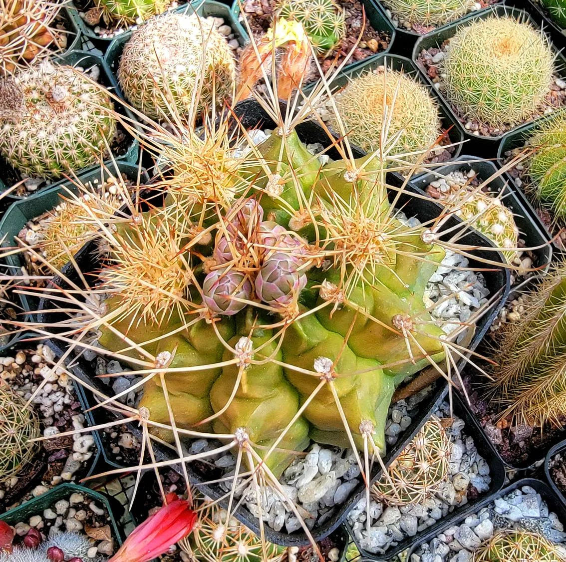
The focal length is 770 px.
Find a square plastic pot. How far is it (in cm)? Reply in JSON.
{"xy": [426, 406], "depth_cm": 26.2}
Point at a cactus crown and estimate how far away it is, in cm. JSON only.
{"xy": [176, 67], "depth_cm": 32.3}
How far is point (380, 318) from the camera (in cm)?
22.6
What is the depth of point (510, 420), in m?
0.31
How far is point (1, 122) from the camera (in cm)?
31.7
